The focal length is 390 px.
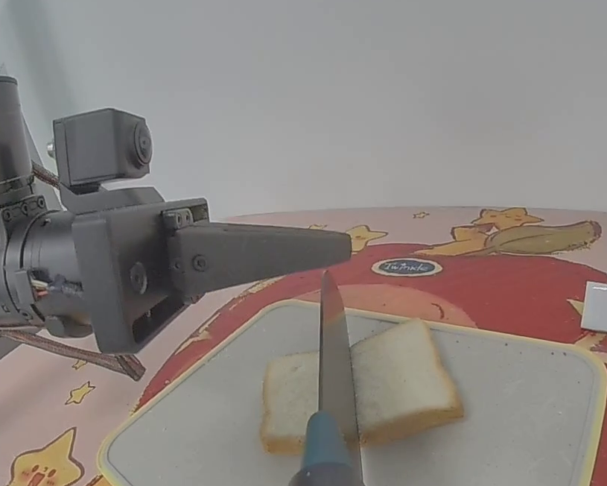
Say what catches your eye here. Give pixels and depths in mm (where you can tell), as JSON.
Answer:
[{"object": "pale cutting board", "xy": [500, 477], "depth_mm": 118}, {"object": "knife", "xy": [335, 373]}]

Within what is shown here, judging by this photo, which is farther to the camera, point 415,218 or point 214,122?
point 214,122

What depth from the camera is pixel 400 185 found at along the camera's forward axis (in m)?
0.461

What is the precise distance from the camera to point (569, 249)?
0.274 m

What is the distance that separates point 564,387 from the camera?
0.487 ft

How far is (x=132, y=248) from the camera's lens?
0.415ft

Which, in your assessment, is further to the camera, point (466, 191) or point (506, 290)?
point (466, 191)

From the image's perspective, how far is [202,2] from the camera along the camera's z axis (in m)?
0.530

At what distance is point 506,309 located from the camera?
223mm

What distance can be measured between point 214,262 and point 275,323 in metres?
0.142

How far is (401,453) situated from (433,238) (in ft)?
0.813

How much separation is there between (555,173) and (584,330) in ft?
0.725

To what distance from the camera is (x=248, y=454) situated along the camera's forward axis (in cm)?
16.8

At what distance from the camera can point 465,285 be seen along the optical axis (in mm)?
264

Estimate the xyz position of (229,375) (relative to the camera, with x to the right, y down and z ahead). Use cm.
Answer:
(-4.9, 8.3, 23.6)

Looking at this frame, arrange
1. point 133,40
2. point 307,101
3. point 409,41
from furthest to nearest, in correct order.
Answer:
point 133,40
point 307,101
point 409,41

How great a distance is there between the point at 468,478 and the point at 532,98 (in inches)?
13.93

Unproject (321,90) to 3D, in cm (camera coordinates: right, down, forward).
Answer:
(2.0, -18.8, 47.8)
